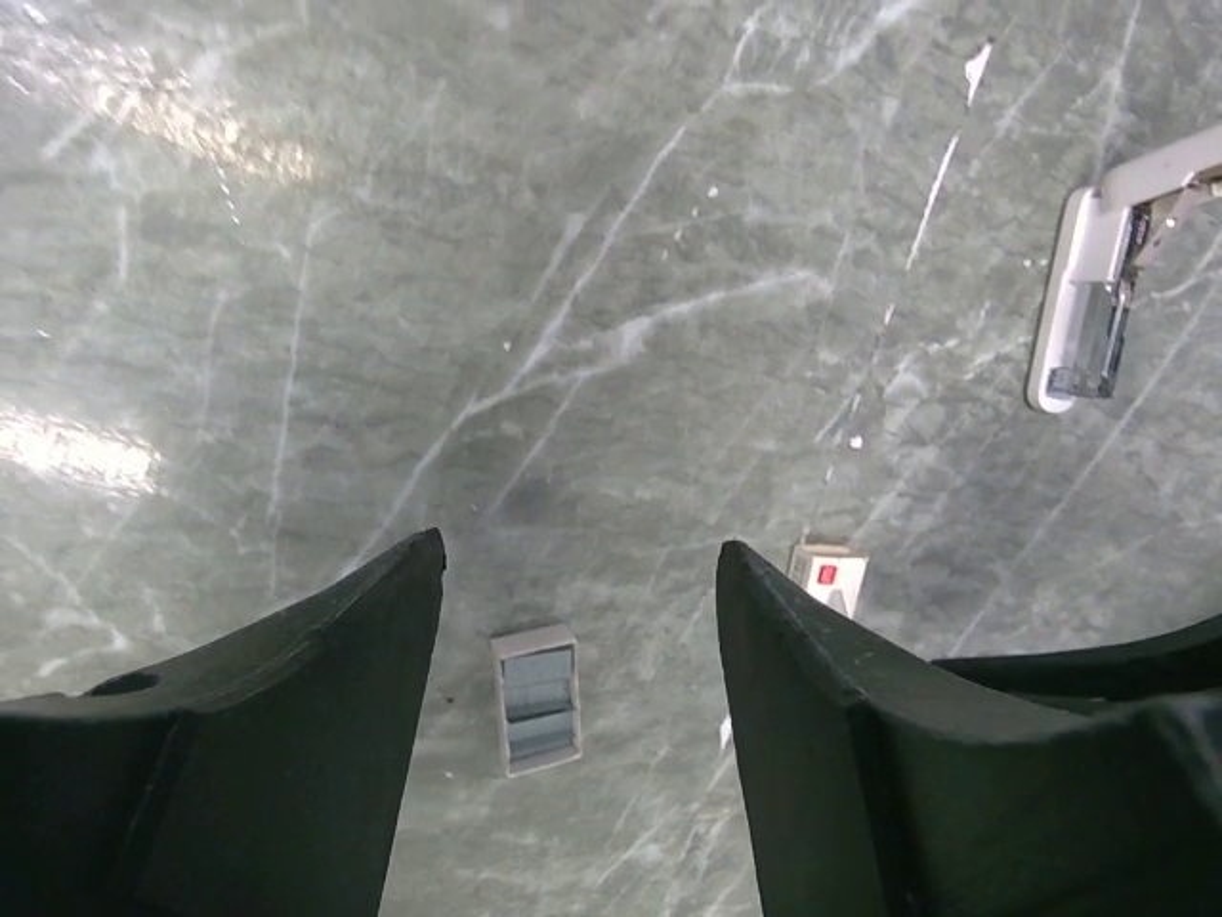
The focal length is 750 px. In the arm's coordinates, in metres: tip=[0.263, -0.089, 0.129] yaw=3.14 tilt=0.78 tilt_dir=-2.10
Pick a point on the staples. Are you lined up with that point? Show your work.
Staples: pixel (537, 698)
Where the gripper would land if lowered straight down: (437, 444)
Error right in the image ≈ 0.031 m
Error up in the image ≈ -0.098 m
Image right, in the arm's axes = (cos(yaw), sin(yaw)) = (cos(3.14), sin(3.14)) = (-1.000, 0.002)
Image up, in the arm's axes = (-sin(yaw), cos(yaw)) = (-0.002, -1.000)
Move = error right × image right + error up × image up = 0.031 × (-1.000, 0.002) + (-0.098) × (-0.002, -1.000) = (-0.031, 0.098) m
New position = tip + move = (0.263, -0.089) + (-0.031, 0.098) = (0.232, 0.009) m
Length of the move = √((-0.031)² + 0.098²) = 0.103 m
Lined up (within 0.02 m)? 0.103 ≥ 0.02, so no
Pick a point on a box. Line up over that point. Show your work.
Box: pixel (827, 574)
Where the gripper would land if lowered straight down: (437, 444)
Error right in the image ≈ 0.159 m
Error up in the image ≈ -0.066 m
Image right, in the arm's axes = (cos(yaw), sin(yaw)) = (cos(3.14), sin(3.14)) = (-1.000, 0.002)
Image up, in the arm's axes = (-sin(yaw), cos(yaw)) = (-0.002, -1.000)
Move = error right × image right + error up × image up = 0.159 × (-1.000, 0.002) + (-0.066) × (-0.002, -1.000) = (-0.159, 0.066) m
New position = tip + move = (0.263, -0.089) + (-0.159, 0.066) = (0.104, -0.023) m
Length of the move = √((-0.159)² + 0.066²) = 0.172 m
Already lined up (within 0.02 m)? 0.172 ≥ 0.02, so no
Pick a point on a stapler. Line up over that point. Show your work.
Stapler: pixel (1085, 306)
Where the gripper would land if lowered straight down: (437, 444)
Error right in the image ≈ 0.296 m
Error up in the image ≈ 0.046 m
Image right, in the arm's axes = (cos(yaw), sin(yaw)) = (cos(3.14), sin(3.14)) = (-1.000, 0.002)
Image up, in the arm's axes = (-sin(yaw), cos(yaw)) = (-0.002, -1.000)
Move = error right × image right + error up × image up = 0.296 × (-1.000, 0.002) + 0.046 × (-0.002, -1.000) = (-0.296, -0.045) m
New position = tip + move = (0.263, -0.089) + (-0.296, -0.045) = (-0.033, -0.134) m
Length of the move = √((-0.296)² + (-0.045)²) = 0.299 m
Already lined up (within 0.02 m)? 0.299 ≥ 0.02, so no
